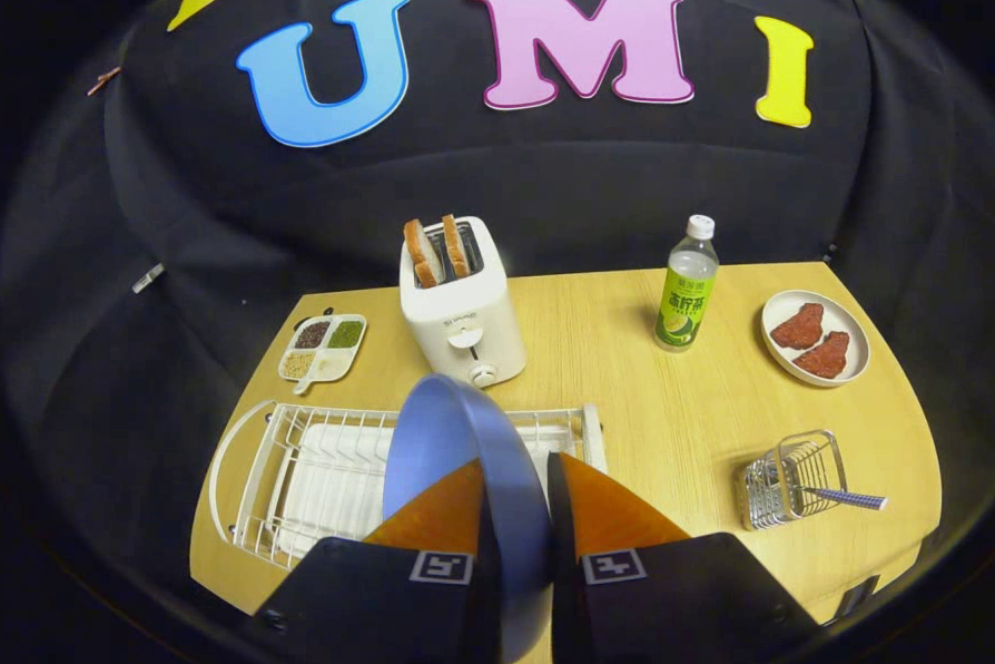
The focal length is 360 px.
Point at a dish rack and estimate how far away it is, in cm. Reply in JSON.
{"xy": [309, 501], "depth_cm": 33.4}
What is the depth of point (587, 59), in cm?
42.0
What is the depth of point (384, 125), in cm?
47.3
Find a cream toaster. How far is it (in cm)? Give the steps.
Location: (457, 312)
Edges: (405, 319), (507, 292)
Apparent span = √((507 − 405)² + (319 − 292)²) = 106 px
True span ≈ 11.5 cm
Depth = focal length × true span / apparent span = 360 × 11.5 / 106 = 39.1 cm
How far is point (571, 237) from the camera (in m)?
0.667
